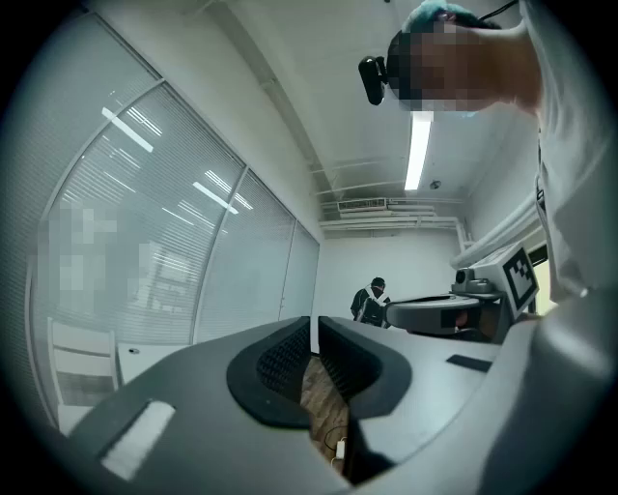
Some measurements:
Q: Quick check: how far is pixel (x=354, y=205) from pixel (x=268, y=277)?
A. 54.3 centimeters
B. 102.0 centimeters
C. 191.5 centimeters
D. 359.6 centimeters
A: C
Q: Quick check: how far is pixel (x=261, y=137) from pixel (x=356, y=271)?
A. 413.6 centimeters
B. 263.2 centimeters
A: B
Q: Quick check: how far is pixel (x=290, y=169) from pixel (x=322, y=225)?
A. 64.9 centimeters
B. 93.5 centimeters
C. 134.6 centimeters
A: C
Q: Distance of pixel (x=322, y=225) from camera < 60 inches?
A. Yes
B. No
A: B
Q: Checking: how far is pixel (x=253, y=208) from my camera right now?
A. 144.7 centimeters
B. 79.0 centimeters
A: A
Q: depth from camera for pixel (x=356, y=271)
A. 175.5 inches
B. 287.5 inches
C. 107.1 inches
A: C
